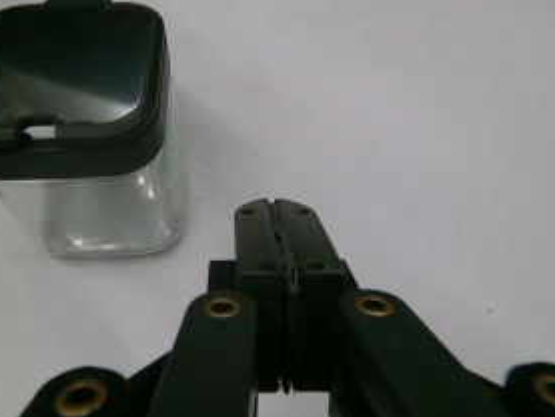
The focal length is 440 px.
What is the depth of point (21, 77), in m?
0.150
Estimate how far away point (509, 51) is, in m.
0.291
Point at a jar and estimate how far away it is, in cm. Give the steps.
Position in the image: (101, 209)
Edges: (39, 5), (75, 257)
Apparent size = sqrt((75 - 39)^2 + (257 - 5)^2) = 255 px
True size: about 10.8 cm
Distance from the camera = focal length * true size / apparent size = 440 * 10.8 / 255 = 18.6 cm
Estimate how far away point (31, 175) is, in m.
0.148
